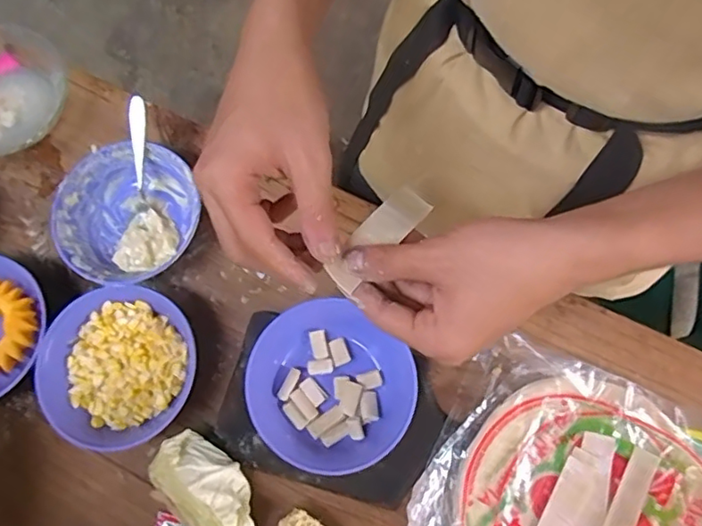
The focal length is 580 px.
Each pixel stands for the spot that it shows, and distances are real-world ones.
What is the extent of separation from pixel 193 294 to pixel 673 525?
1.605 feet

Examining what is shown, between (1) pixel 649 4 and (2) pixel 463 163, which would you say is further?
(2) pixel 463 163

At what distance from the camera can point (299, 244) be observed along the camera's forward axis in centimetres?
36.2

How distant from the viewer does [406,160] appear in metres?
0.48

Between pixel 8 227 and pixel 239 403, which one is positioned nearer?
pixel 239 403

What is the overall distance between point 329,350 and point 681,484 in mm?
329

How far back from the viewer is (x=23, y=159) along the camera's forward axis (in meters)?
0.67

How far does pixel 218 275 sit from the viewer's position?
610 millimetres

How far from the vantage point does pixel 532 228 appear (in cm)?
30.1

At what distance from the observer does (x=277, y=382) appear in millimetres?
553

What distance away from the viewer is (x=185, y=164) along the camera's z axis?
0.59 metres

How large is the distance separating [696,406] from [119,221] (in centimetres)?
60.9

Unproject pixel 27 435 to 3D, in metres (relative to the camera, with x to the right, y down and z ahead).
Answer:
(-0.331, 0.176, 0.594)

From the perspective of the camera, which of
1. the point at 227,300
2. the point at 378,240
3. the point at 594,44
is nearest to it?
the point at 594,44

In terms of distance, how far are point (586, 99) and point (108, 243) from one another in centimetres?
50.8

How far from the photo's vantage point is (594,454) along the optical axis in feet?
1.79

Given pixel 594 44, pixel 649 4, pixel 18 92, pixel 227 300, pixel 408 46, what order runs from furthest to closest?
pixel 18 92 > pixel 227 300 > pixel 408 46 > pixel 594 44 > pixel 649 4

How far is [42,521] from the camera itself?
1.894 feet

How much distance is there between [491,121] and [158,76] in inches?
61.79

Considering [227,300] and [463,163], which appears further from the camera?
[227,300]

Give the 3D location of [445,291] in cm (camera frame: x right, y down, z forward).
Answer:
(5.0, 1.5, 31.2)

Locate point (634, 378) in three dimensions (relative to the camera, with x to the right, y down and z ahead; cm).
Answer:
(26.2, 10.6, 54.9)

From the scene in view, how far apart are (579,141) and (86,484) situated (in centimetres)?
53.6
